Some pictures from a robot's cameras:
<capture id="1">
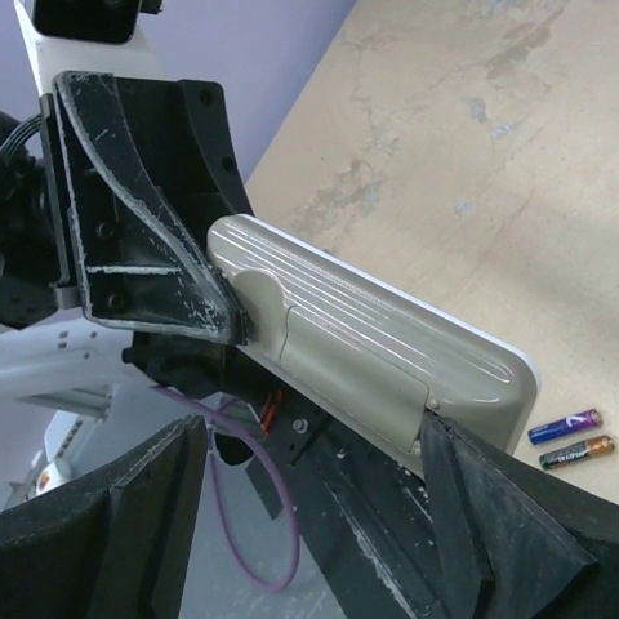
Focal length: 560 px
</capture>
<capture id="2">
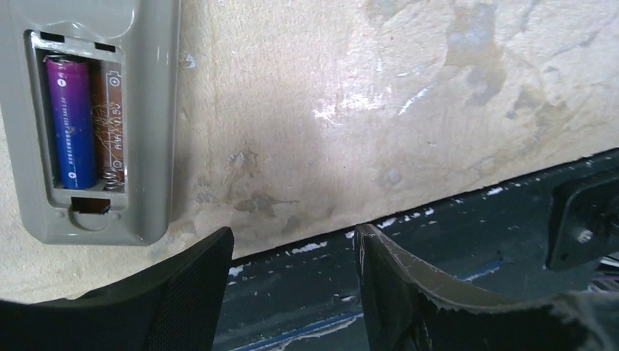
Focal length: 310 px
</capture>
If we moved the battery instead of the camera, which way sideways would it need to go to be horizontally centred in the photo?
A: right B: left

A

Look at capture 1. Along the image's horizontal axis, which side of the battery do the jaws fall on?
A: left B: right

A

